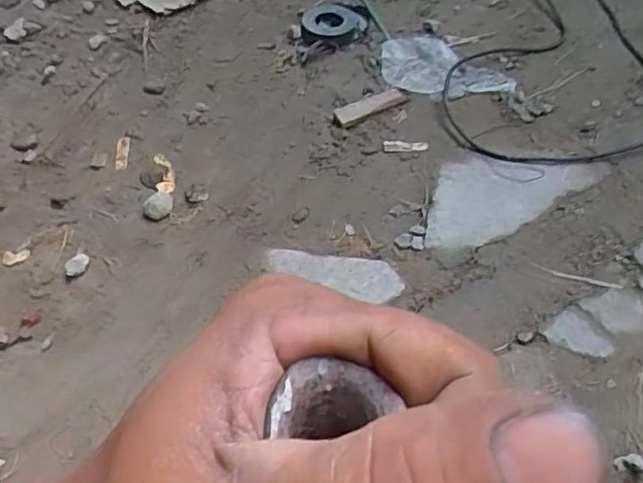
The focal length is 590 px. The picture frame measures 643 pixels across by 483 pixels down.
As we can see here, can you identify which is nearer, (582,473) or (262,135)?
(582,473)

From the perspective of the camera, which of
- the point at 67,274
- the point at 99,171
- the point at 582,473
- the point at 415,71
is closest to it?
the point at 582,473

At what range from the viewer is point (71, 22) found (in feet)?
3.048

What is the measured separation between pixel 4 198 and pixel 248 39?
0.429 metres

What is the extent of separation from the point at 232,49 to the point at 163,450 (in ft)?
2.841

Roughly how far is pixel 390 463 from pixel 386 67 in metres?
0.849

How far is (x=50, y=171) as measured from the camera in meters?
0.739

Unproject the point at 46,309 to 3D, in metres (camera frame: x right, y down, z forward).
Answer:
(-0.289, 0.071, 0.620)

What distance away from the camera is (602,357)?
561 millimetres

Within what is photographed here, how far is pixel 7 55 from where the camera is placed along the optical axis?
0.889 metres

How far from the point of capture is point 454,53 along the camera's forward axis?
0.880 metres

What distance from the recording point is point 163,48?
897 millimetres

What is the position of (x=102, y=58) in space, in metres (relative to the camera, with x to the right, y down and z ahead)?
(-0.327, -0.274, 0.884)

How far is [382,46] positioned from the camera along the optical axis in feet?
2.955

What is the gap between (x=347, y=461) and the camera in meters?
0.088

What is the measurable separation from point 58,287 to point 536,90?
68.8 centimetres

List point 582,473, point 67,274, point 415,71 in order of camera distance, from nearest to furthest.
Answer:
1. point 582,473
2. point 67,274
3. point 415,71

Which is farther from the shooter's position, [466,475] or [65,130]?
[65,130]

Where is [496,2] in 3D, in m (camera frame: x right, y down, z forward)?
(0.301, -0.410, 1.015)

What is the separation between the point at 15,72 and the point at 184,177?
13.88 inches

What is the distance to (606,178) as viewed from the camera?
73.6 centimetres

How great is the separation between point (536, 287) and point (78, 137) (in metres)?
0.589

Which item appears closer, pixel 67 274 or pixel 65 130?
pixel 67 274
